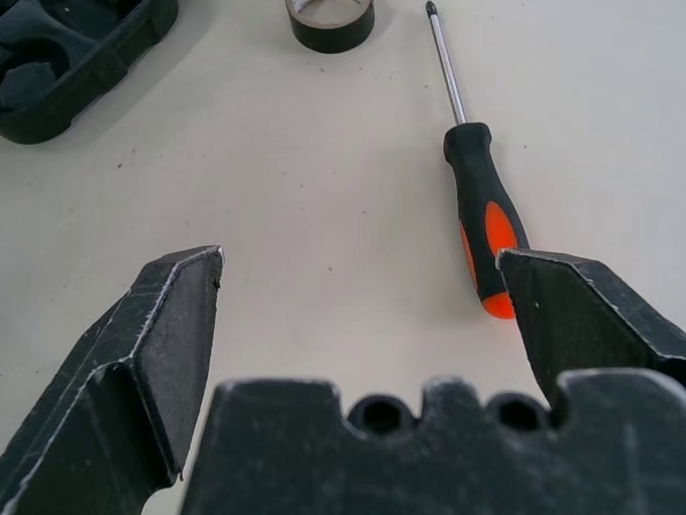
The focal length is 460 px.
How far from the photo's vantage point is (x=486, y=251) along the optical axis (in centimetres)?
18.7

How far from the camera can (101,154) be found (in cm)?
25.3

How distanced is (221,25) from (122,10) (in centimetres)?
6.2

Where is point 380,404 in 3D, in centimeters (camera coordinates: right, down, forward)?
(0.5, 1.9, 5.8)

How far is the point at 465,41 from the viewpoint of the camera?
0.852 feet

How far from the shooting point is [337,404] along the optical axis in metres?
0.05

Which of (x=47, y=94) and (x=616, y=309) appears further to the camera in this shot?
(x=47, y=94)

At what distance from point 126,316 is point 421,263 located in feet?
0.53

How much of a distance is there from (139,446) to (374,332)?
143mm

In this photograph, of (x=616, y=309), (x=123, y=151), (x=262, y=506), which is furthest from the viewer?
(x=123, y=151)

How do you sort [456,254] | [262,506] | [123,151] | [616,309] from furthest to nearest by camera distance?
[123,151]
[456,254]
[616,309]
[262,506]

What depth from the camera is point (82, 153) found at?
0.26 meters

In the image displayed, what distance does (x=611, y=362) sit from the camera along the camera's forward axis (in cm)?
6.8

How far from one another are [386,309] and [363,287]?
0.01 m

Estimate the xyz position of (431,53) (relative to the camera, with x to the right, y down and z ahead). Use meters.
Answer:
(0.051, -0.117, 0.259)

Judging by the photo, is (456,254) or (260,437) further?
(456,254)

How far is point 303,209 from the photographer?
22.8 centimetres

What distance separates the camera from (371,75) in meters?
0.26

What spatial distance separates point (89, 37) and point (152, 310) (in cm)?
26.8

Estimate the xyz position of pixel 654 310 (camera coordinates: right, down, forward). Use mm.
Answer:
(46, 8, 68)

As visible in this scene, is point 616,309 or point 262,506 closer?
point 262,506

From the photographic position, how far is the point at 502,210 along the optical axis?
0.19 meters

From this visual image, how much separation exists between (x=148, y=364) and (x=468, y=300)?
0.16m
